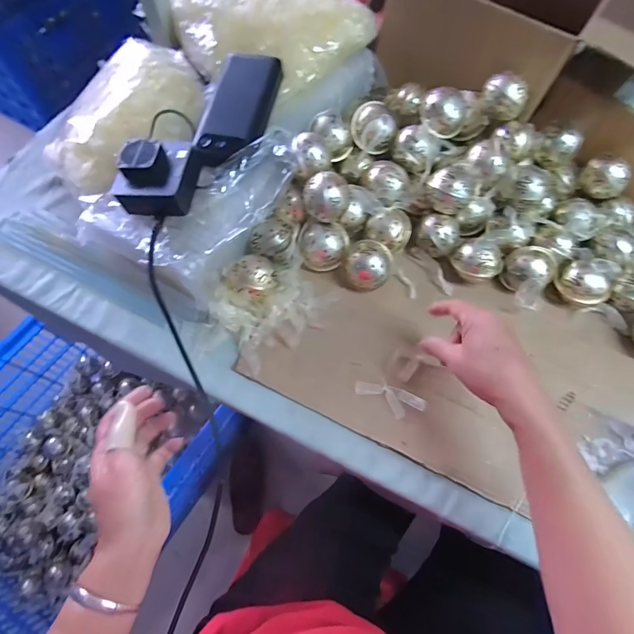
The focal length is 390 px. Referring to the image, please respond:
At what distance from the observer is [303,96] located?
1.742 feet

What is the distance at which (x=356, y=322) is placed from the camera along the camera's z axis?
46.9 centimetres

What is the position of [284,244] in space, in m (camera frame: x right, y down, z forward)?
(-0.038, -0.086, 0.461)

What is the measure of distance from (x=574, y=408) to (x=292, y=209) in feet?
1.319

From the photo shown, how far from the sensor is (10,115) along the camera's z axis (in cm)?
169.7

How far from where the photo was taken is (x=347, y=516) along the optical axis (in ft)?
1.822

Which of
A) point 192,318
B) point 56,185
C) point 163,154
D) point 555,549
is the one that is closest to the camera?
point 555,549

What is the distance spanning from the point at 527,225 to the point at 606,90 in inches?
7.31

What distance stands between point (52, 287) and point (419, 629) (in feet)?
2.220

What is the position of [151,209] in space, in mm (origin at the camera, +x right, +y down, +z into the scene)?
(-172, -111, 406)

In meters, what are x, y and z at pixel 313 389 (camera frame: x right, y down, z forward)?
(-0.004, 0.083, 0.442)

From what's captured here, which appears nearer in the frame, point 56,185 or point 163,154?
point 163,154

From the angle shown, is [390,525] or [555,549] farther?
[390,525]

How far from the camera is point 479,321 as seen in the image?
1.152 ft

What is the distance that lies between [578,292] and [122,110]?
1.877 ft

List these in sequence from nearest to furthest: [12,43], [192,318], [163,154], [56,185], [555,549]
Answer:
[555,549] → [163,154] → [192,318] → [56,185] → [12,43]

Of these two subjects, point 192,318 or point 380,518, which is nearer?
point 192,318

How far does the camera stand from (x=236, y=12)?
1.656ft

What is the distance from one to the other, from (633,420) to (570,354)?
9.3cm

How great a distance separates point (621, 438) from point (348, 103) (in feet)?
1.796

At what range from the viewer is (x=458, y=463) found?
1.353 ft

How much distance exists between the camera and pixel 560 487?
286 mm

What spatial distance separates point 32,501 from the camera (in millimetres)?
982
